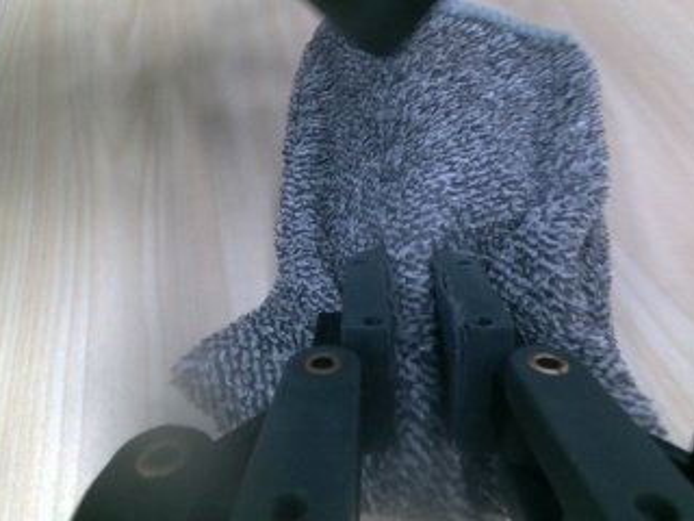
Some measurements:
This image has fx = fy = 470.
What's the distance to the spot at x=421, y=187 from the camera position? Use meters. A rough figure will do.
0.13 meters
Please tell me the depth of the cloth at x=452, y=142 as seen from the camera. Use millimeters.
135 millimeters
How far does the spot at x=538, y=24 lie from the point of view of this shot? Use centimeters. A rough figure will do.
20 centimeters
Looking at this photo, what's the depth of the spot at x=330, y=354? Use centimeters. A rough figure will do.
7 centimeters
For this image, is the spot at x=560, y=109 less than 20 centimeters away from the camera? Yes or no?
Yes
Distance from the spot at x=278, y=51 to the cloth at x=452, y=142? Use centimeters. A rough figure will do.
12 centimeters
